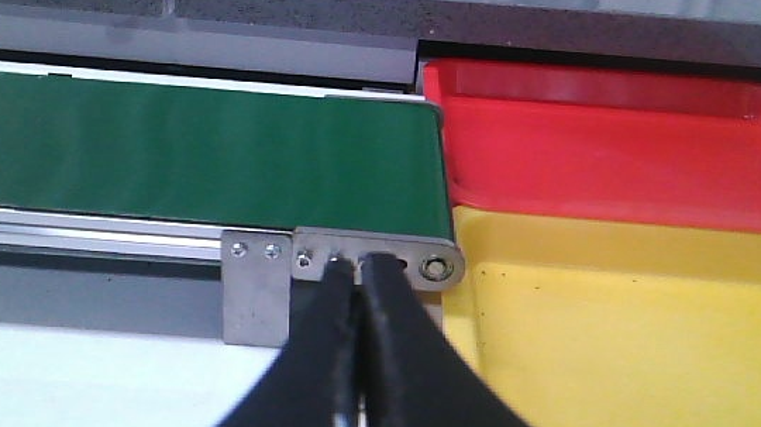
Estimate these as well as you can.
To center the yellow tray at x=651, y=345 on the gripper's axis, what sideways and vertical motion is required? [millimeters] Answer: right: 148 millimeters, down: 165 millimeters
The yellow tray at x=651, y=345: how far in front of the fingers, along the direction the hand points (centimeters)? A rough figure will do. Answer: 20 centimeters
